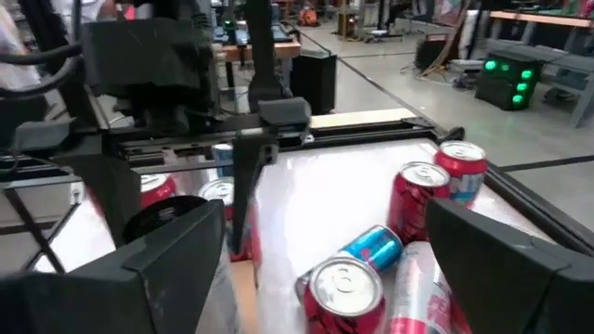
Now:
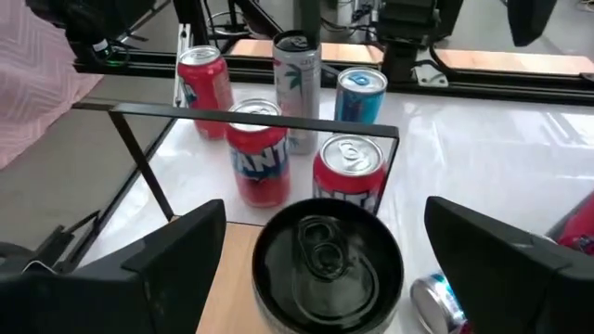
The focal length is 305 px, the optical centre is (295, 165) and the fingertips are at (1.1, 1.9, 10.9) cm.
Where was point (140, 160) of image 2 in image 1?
[42, 242]
